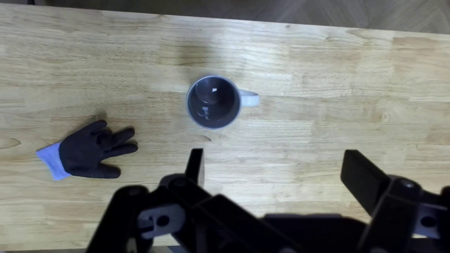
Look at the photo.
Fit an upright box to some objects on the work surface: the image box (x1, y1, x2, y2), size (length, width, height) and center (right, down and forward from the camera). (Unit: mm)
black glove: [59, 120, 138, 179], [133, 127, 23], [-252, 47, 514] mm
gray mug: [186, 76, 259, 129], [107, 68, 127], [-9, -52, 449] mm

